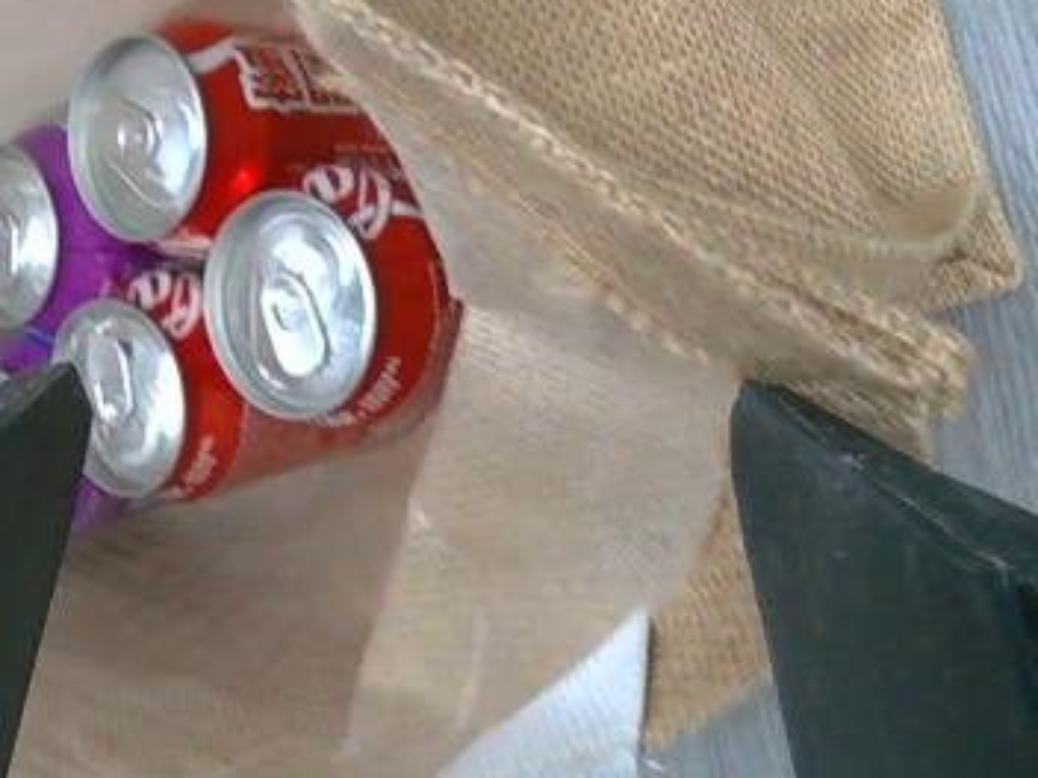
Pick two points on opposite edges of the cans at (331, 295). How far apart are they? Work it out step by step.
Real size ≈ 6.1 cm
Edges: (331, 166), (331, 425)
Apparent size = 425 − 166 = 259 px
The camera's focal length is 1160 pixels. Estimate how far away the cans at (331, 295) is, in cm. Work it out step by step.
Depth = focal length × real size / apparent size = 1160 × 6.1 / 259 = 27.3 cm
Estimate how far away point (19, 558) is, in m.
0.127
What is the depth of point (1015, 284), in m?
0.283
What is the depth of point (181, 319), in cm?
29.8
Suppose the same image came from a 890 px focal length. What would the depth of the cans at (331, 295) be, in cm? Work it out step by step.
Depth = focal length × real size / apparent size = 890 × 6.1 / 259 = 21.0 cm
